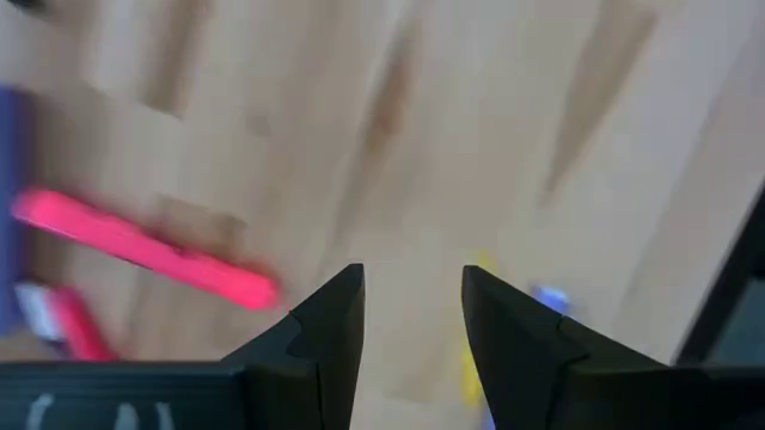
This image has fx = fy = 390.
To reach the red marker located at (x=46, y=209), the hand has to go left.
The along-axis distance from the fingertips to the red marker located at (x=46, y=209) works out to 0.07m.
